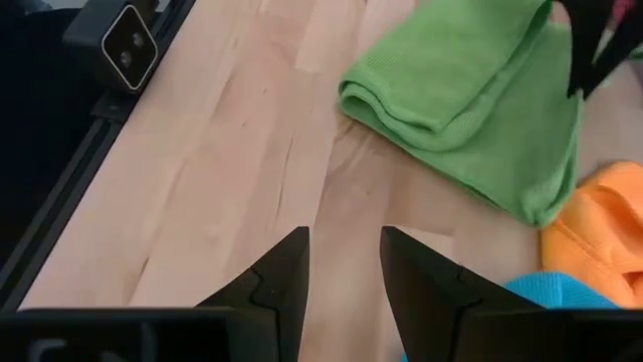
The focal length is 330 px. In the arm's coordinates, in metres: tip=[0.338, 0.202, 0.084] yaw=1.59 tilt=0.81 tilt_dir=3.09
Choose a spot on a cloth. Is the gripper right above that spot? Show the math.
Cloth: at (593, 239)
Spot straight below the gripper: (324, 284)
Offset right in the image: about 0.170 m
Offset up in the image: about 0.026 m
Image right, in the arm's axes = (cos(yaw), sin(yaw)) = (cos(1.59), sin(1.59)) = (-0.019, 1.000)
Image up, in the arm's axes = (-sin(yaw), cos(yaw)) = (-1.000, -0.019)
Move = offset right * image right + offset up * image up = 0.170 * (-0.019, 1.000) + 0.026 * (-1.000, -0.019) = (-0.029, 0.170) m
Target = tip + move = (0.338, 0.202) + (-0.029, 0.170) = (0.309, 0.372) m
Distance to move = sqrt((-0.029)^2 + 0.170^2) = 0.172 m
Lined up (within 0.02 m)? 0.172 >= 0.02, so no
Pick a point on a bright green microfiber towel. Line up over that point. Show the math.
Bright green microfiber towel: at (456, 85)
Spot straight below the gripper: (324, 284)
Offset right in the image: about 0.100 m
Offset up in the image: about 0.143 m
Image right, in the arm's axes = (cos(yaw), sin(yaw)) = (cos(1.59), sin(1.59)) = (-0.019, 1.000)
Image up, in the arm's axes = (-sin(yaw), cos(yaw)) = (-1.000, -0.019)
Move = offset right * image right + offset up * image up = 0.100 * (-0.019, 1.000) + 0.143 * (-1.000, -0.019) = (-0.145, 0.097) m
Target = tip + move = (0.338, 0.202) + (-0.145, 0.097) = (0.193, 0.299) m
Distance to move = sqrt((-0.145)^2 + 0.097^2) = 0.174 m
Lined up to begin with (within 0.02 m)? 0.174 >= 0.02, so no
